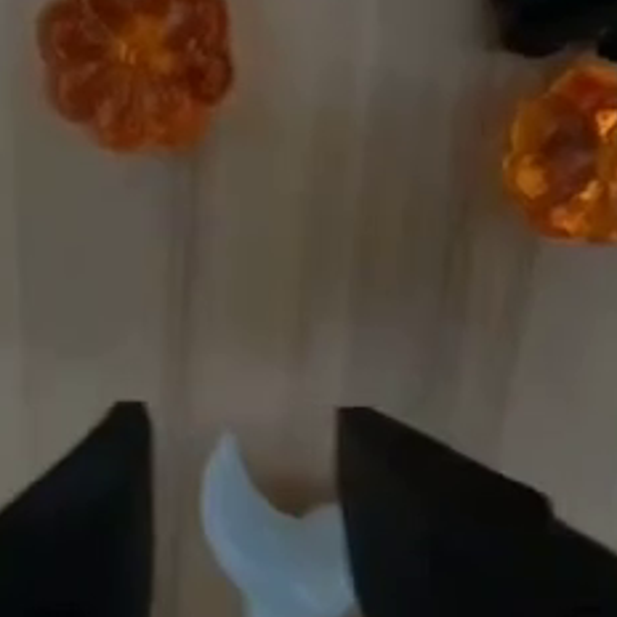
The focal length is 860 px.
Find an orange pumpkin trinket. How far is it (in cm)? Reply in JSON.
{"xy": [134, 35], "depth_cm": 9.9}
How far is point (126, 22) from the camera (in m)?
0.099
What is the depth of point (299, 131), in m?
0.111
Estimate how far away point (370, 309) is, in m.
0.120
